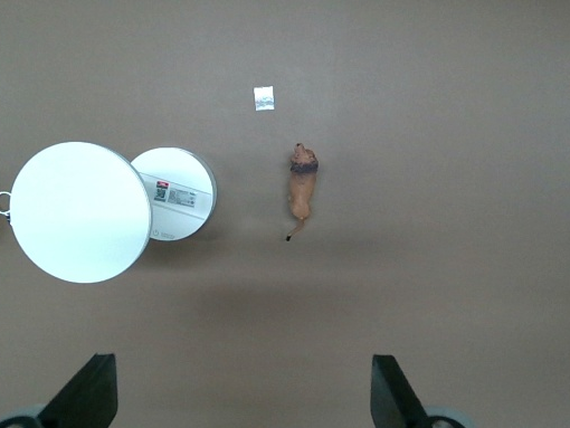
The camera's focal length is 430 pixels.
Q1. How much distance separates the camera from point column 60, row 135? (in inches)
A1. 21.7 inches

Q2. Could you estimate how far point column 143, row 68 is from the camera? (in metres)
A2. 0.542 metres

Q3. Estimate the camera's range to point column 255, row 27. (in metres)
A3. 0.540 metres

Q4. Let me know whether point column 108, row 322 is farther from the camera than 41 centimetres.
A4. yep

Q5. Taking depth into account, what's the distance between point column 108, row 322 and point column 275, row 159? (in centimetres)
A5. 31.8 centimetres

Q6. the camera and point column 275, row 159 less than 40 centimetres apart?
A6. nope

